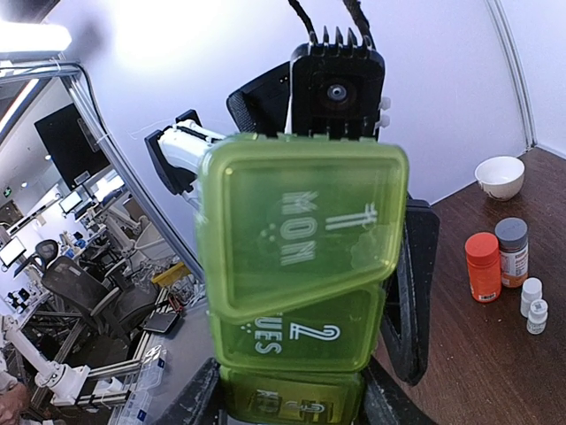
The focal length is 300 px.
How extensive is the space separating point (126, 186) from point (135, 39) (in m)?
0.36

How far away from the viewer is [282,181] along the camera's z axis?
0.06 meters

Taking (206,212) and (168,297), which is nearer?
(206,212)

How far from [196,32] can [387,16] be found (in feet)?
1.38

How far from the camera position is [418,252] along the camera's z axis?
0.12 meters

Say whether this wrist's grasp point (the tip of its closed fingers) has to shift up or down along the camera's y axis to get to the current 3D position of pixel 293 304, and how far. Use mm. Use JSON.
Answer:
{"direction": "up", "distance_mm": 33}

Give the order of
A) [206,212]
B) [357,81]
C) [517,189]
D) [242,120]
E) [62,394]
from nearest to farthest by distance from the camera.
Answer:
[206,212]
[357,81]
[242,120]
[517,189]
[62,394]

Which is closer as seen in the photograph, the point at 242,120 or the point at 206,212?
the point at 206,212

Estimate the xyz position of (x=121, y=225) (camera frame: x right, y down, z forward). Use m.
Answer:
(-0.749, 0.068, 1.215)

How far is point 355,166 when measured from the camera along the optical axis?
0.208 feet

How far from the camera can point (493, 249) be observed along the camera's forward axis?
34.6 cm

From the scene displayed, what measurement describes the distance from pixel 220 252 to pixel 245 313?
1.5 centimetres

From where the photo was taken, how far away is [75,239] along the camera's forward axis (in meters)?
3.07

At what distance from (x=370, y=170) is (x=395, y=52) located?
66.3 centimetres

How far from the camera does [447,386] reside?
0.32 meters

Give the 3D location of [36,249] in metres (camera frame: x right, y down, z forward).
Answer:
(-1.694, 0.263, 1.523)

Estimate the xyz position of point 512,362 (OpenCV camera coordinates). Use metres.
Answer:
(0.305, 0.206, 0.290)

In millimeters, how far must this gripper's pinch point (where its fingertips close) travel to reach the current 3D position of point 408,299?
55

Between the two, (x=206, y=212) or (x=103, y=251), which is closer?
(x=206, y=212)

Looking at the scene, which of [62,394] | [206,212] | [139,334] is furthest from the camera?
[139,334]

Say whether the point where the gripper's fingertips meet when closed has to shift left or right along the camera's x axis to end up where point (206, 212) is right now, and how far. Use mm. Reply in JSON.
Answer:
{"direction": "left", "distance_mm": 18}

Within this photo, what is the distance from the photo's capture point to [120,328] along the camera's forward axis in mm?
1648

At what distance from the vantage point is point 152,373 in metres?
0.62

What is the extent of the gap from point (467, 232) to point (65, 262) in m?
2.42

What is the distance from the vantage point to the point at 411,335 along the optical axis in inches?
3.95

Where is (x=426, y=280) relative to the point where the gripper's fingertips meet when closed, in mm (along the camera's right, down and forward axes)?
(57, -25, 23)

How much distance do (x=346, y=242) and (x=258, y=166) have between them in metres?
0.03
